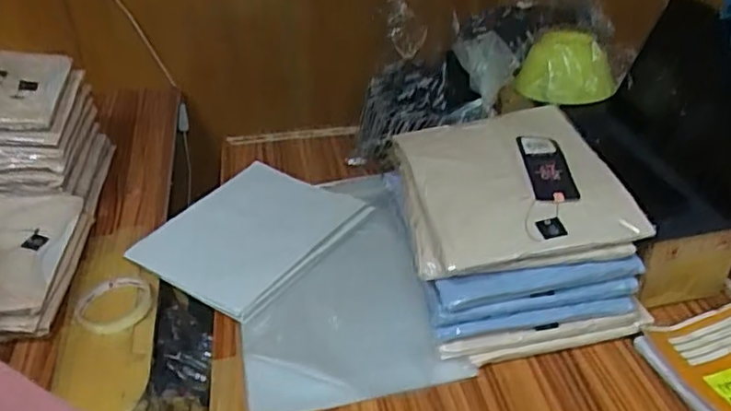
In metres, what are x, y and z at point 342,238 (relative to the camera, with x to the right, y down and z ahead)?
(-0.030, 0.043, 0.850)

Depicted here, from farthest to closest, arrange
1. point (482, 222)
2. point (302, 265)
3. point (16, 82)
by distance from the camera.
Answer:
point (16, 82) → point (302, 265) → point (482, 222)

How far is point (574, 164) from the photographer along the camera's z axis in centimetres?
70.9

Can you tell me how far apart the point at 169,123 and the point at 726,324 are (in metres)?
1.141

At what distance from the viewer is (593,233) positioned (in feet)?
2.078

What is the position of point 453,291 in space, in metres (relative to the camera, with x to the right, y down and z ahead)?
(0.087, 0.085, 0.633)

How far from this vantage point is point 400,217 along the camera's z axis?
0.771 meters

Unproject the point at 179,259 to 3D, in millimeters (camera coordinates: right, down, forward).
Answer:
(-233, 67, 800)

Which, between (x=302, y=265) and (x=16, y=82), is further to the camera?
(x=16, y=82)

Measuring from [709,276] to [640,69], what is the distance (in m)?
0.288

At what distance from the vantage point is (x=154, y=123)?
4.647 ft

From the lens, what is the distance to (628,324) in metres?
0.680

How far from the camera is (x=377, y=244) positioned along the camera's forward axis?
2.746 feet

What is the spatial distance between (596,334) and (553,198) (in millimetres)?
152

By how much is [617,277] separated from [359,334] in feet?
0.902

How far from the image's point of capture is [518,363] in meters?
0.665

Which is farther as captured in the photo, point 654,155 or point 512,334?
point 654,155

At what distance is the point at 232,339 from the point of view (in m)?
0.719

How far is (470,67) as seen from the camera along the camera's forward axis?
84.3 centimetres

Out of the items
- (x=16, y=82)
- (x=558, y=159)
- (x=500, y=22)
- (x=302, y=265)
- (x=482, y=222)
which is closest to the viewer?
(x=482, y=222)

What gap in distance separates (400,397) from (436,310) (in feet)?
0.302

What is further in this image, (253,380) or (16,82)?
(16,82)

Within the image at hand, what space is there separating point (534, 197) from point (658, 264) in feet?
0.524
